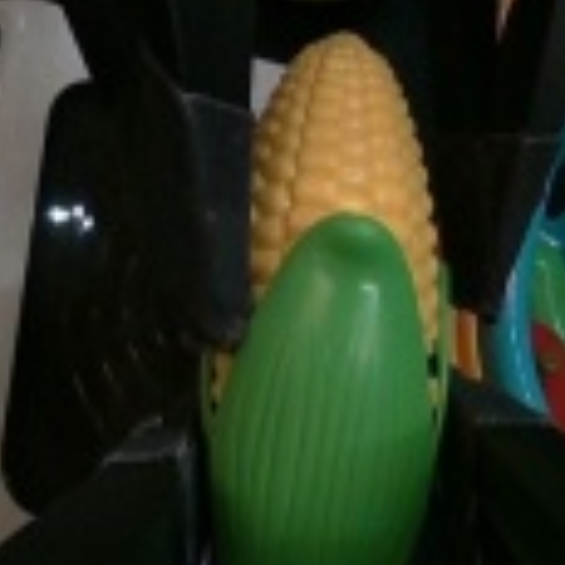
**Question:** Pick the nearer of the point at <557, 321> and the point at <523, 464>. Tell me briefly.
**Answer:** Looks like the point at <523, 464>.

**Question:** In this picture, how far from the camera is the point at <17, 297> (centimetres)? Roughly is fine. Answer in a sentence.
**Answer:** I'd say 25 cm.

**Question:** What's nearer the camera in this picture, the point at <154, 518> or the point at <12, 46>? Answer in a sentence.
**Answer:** The closer one is the point at <154, 518>.

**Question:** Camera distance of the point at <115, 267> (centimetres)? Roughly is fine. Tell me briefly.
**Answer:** Approximately 27 cm.

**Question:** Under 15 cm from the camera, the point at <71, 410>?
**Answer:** No.

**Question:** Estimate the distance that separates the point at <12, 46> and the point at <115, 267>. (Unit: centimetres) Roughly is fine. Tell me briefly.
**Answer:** Around 7 cm, point to point.

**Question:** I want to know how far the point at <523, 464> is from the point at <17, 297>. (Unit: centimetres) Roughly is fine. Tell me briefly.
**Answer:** About 19 cm, straight-line.

